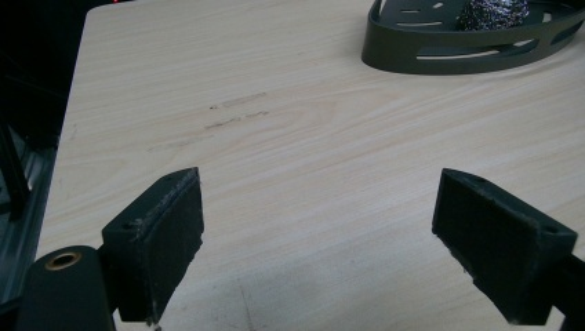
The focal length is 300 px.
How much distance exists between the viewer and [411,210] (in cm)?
18.1

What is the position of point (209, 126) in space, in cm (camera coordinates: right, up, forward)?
(-6.6, 3.1, 24.0)

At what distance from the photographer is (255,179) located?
20.1 centimetres

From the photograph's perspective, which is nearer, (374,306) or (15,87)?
(374,306)

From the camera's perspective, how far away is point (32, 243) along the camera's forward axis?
882mm

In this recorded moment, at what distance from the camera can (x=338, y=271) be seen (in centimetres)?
15.8

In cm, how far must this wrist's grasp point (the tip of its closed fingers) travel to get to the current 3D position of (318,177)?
8.9

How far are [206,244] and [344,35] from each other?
0.914 feet

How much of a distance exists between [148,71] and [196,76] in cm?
5.4

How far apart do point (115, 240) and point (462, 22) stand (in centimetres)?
38.4

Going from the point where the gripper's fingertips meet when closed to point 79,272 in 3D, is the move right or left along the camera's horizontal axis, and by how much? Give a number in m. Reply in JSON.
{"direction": "left", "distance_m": 0.053}

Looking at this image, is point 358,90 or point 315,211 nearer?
point 315,211

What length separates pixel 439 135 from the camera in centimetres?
22.4

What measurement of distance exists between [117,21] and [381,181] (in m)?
0.398

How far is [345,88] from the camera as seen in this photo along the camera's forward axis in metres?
0.269

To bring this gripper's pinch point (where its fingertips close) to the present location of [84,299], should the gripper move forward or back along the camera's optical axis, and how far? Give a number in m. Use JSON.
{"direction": "back", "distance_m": 0.060}

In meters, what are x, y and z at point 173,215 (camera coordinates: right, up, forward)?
(-0.032, -0.014, 0.080)

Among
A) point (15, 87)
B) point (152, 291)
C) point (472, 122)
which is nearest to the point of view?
point (152, 291)

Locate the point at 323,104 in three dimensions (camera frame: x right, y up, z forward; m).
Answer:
(0.028, 0.052, 0.255)

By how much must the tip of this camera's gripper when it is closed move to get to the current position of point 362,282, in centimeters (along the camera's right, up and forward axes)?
(2.6, -5.4, 4.1)

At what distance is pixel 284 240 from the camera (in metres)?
0.171

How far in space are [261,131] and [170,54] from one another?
0.169 metres

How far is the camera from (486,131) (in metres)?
0.225

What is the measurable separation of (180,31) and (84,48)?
0.354 feet

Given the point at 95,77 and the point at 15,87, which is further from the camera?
the point at 15,87

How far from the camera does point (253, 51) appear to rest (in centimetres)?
32.0

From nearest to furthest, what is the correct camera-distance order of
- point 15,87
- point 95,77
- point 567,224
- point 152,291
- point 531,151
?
point 152,291, point 567,224, point 531,151, point 95,77, point 15,87
